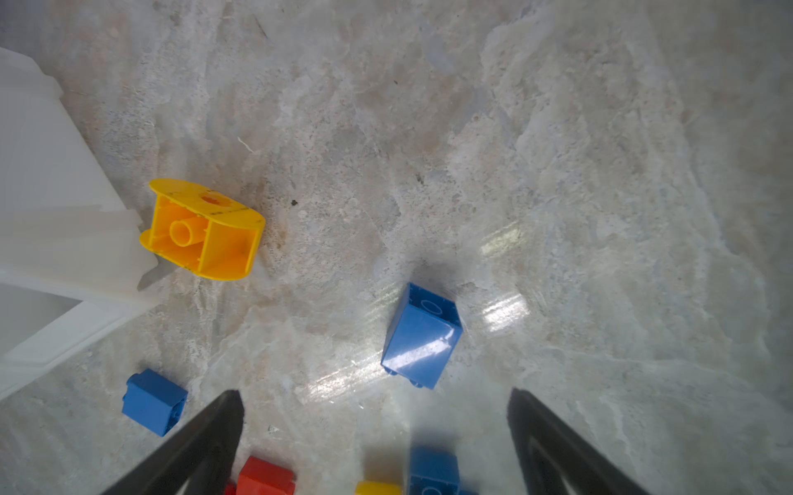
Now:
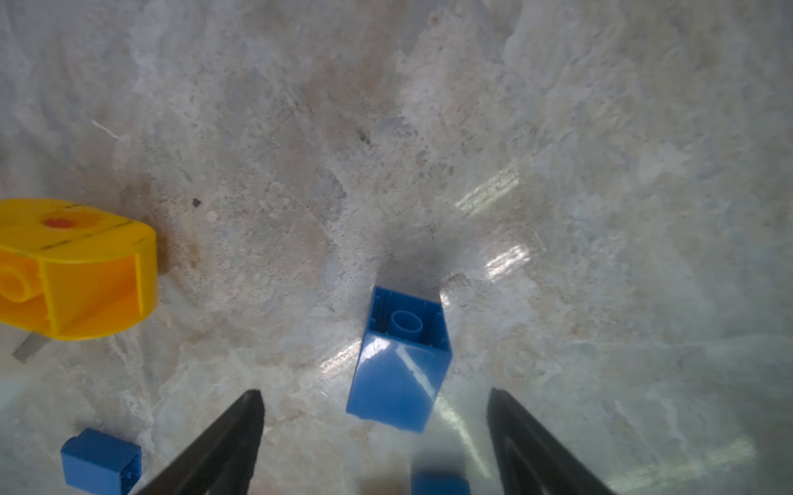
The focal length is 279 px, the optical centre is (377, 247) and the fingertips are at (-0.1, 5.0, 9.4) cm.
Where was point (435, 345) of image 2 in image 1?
[452, 322]
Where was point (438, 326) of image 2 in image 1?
[453, 314]
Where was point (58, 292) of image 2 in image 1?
[211, 243]
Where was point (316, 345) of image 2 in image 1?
[356, 322]
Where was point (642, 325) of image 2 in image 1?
[597, 341]
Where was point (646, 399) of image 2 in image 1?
[599, 402]
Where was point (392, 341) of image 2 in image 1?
[423, 314]
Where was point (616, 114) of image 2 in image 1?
[583, 192]
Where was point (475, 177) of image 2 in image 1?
[489, 216]
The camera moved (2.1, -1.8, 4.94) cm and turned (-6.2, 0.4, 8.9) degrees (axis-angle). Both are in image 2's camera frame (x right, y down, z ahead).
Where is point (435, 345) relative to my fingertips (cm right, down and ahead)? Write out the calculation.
In image 1: (452, 322)
Lens distortion: small
Without the rotation = (452, 322) rotated by (6.2, -0.4, -8.9) degrees = (457, 278)
Disparity in y = 278 - 345 = -67 px
Pixels from centre = 278 - 247 = 31 px
Depth = (focal length * move down - pixels from centre * move ahead) / disparity = (279 * (-1.8) - 31 * 4.94) / (-67) = (-502.2 - 153.14) / (-67) = -655.34 / (-67) = 9.8 cm
Right of the camera: about 2.0 cm
Down from the camera: about 3.2 cm
Offset = (right, down, depth) - fingertips = (2.0, 3.2, 9.8) - (-0.1, 5.0, 9.4) = (2.1, -1.8, 0.4) cm
Would the fingertips close on that exact spot? maybe
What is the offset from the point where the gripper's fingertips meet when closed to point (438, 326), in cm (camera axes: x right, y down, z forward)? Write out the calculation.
In image 1: (453, 314)
Lens distortion: small
Without the rotation = (453, 314) rotated by (6.2, -0.4, -8.9) degrees = (457, 271)
Disparity in y = 271 - 326 = -55 px
Pixels from centre = 271 - 247 = 24 px
Depth = (focal length * move down - pixels from centre * move ahead) / disparity = (279 * (-1.8) - 24 * 4.94) / (-55) = (-502.2 - 118.56) / (-55) = -620.76 / (-55) = 11.3 cm
Right of the camera: about 2.5 cm
Down from the camera: about 3.0 cm
Offset = (right, down, depth) - fingertips = (2.5, 3.0, 11.3) - (-0.1, 5.0, 9.4) = (2.6, -2.0, 1.9) cm
Would the fingertips close on that exact spot? no
